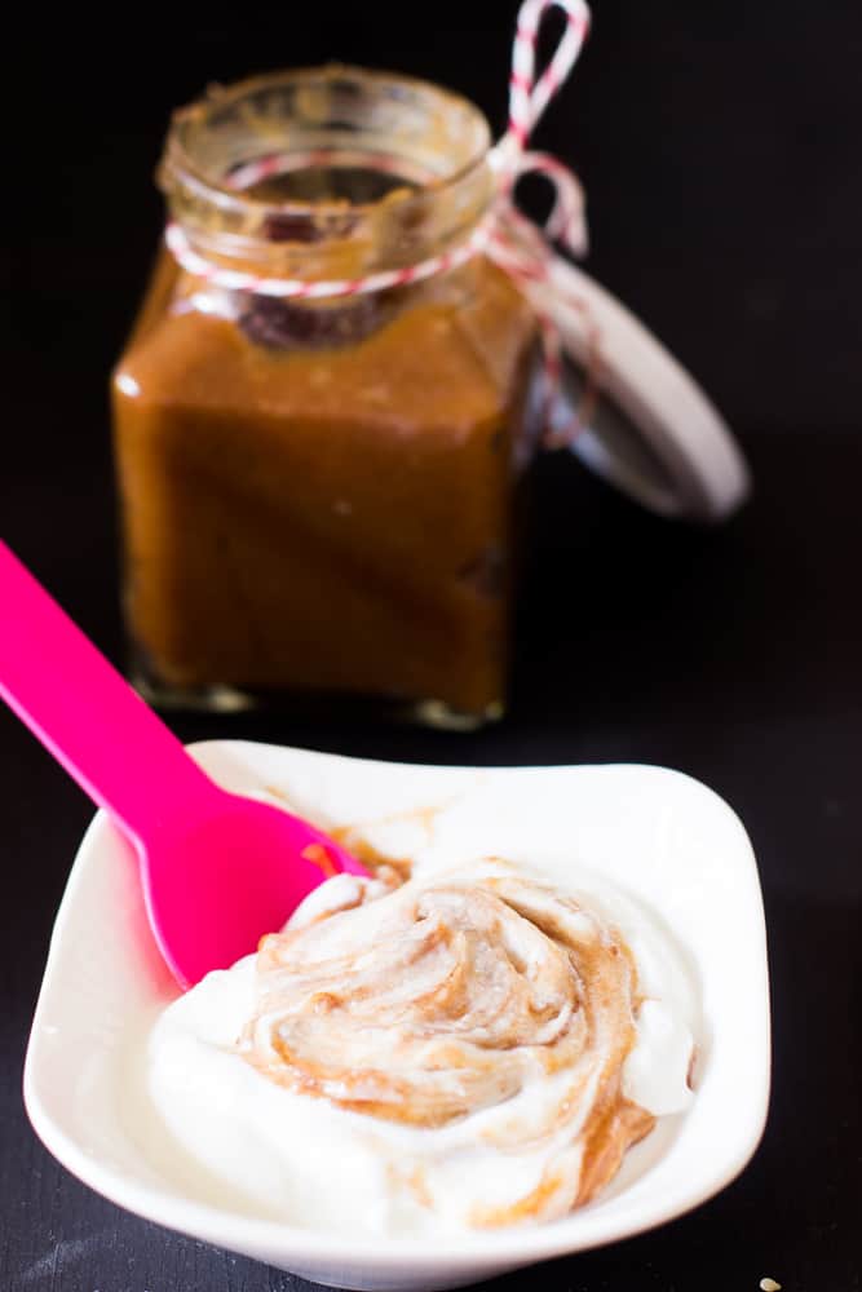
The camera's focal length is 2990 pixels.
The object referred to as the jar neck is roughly 55 millimeters long.
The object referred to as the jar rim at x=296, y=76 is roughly 53 millimeters long.
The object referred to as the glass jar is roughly 102 millimeters long.
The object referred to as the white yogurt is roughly 71 millimeters long.
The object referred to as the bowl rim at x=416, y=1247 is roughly 90 millimeters long.
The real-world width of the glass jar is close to 66 millimeters.
